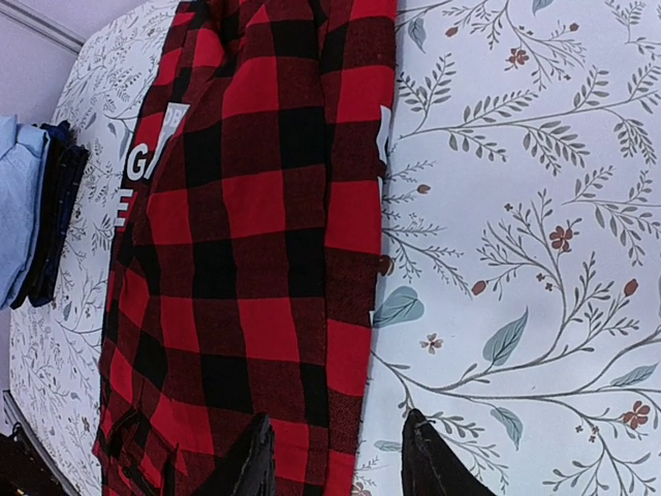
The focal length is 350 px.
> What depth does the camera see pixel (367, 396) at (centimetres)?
The depth is 18.3 centimetres.
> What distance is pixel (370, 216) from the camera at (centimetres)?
18.2 centimetres or so.
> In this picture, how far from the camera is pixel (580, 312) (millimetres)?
Depth: 144 millimetres.
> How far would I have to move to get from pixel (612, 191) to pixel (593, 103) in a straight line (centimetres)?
It comes to 5.3 centimetres.
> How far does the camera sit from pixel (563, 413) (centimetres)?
13.9 centimetres.
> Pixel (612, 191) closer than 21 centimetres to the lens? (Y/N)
Y
